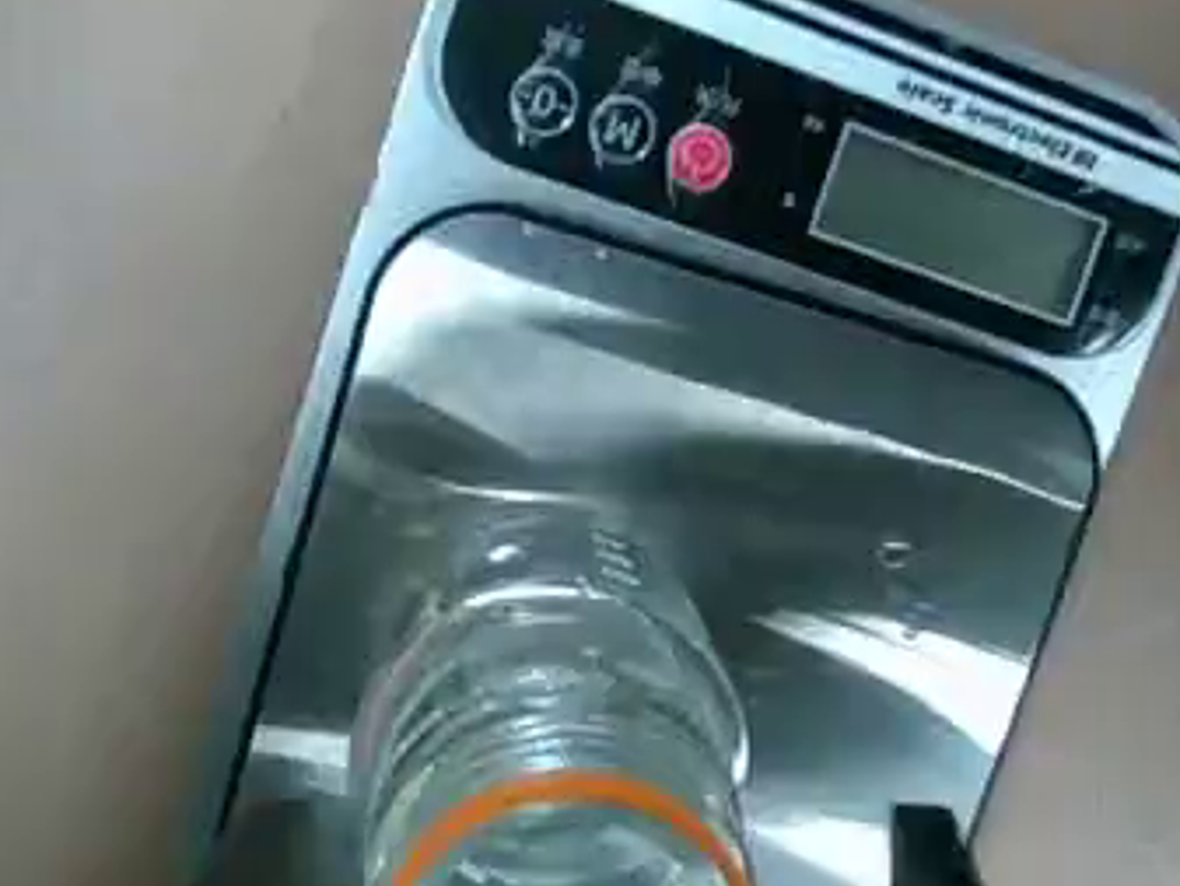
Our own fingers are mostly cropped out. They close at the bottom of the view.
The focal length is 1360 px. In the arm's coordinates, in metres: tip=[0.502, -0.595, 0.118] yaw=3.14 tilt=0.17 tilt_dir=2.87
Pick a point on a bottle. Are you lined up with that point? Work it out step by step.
Bottle: pixel (561, 842)
Where the gripper would land: (604, 852)
Error right in the image ≈ -0.004 m
Error up in the image ≈ 0.001 m
Image right, in the arm's axes = (cos(yaw), sin(yaw)) = (cos(3.14), sin(3.14)) = (-1.000, 0.002)
Image up, in the arm's axes = (-sin(yaw), cos(yaw)) = (-0.002, -1.000)
Move = error right × image right + error up × image up = -0.004 × (-1.000, 0.002) + 0.001 × (-0.002, -1.000) = (0.004, -0.001) m
Target = tip + move = (0.502, -0.595) + (0.004, -0.001) = (0.506, -0.596) m
Distance to move = √(0.004² + (-0.001)²) = 0.004 m
Lined up (within 0.02 m)? 0.004 < 0.02, so yes
